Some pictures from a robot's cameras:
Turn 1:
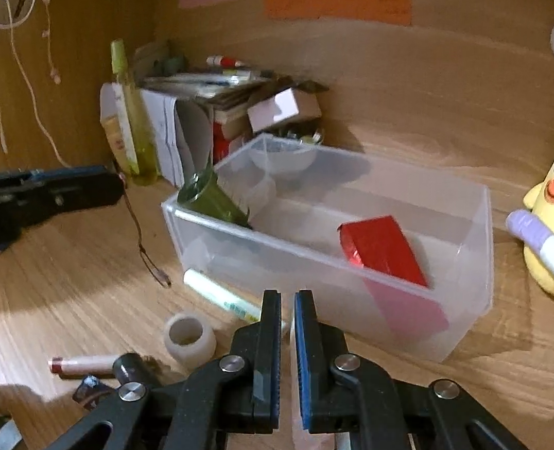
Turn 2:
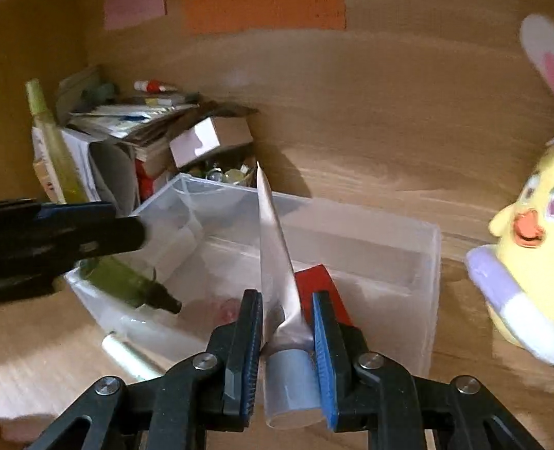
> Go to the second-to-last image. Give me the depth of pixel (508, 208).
About 330 millimetres.
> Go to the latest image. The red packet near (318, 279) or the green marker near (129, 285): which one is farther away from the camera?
The red packet.
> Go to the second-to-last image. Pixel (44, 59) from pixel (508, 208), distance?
About 701 millimetres.
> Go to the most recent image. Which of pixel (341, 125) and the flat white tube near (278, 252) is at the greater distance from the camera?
Pixel (341, 125).
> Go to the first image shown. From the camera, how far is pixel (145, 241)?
About 343 millimetres.
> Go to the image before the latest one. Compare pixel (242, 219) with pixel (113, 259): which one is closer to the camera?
Pixel (242, 219).
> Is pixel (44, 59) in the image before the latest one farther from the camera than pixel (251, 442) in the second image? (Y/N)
Y.
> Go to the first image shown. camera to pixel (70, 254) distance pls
About 330 millimetres.
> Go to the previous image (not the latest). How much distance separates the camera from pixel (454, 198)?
About 279 millimetres.
